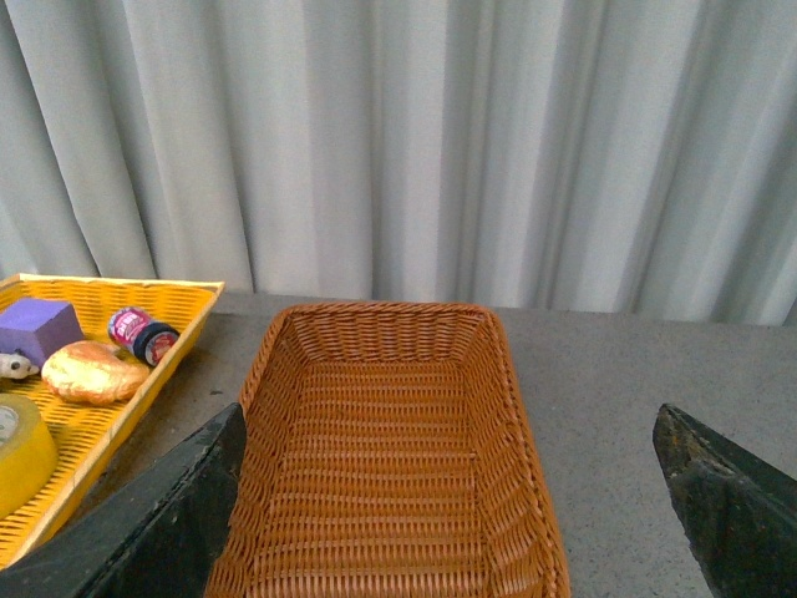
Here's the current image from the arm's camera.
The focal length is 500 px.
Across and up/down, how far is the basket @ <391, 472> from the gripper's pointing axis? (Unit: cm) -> The gripper should go 1.5cm left and 26.6cm down.
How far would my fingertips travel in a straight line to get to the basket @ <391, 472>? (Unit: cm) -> About 34.5cm from the basket @ <391, 472>.
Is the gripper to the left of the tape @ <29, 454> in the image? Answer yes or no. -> no
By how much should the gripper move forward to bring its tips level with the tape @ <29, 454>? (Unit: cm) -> 21.0cm or so.
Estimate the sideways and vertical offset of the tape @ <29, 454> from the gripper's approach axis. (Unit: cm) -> You'd move 31.2cm left and 23.8cm down.
